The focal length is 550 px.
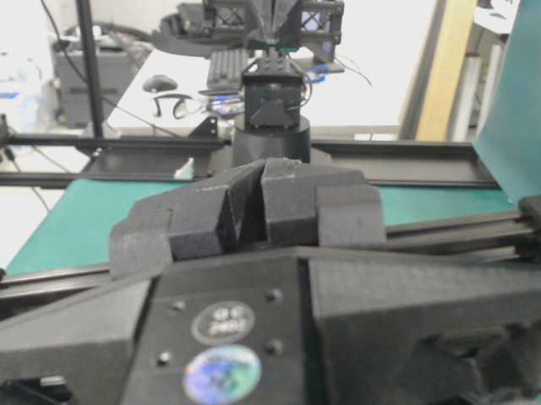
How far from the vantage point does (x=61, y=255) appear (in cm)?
59.4

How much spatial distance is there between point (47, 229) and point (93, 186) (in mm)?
117

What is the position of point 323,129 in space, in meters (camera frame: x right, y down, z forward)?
(0.115, -0.165, 1.123)

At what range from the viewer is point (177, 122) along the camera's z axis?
100.1 cm

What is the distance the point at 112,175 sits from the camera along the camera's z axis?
0.762 m

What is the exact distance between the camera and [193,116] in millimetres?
1031

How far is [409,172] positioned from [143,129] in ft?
1.532

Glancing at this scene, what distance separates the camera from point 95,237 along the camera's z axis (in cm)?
63.5

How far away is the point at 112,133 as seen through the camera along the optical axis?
3.145 ft

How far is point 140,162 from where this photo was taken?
2.702ft

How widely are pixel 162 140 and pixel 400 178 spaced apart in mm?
389

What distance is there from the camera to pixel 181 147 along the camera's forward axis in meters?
0.887

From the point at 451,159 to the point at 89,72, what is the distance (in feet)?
2.152

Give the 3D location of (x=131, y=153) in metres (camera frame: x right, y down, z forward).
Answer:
(-0.208, -0.088, 0.844)

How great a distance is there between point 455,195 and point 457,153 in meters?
0.153

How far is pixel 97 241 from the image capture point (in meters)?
0.628

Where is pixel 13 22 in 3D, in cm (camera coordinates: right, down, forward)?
(-93.7, -69.4, 202.3)
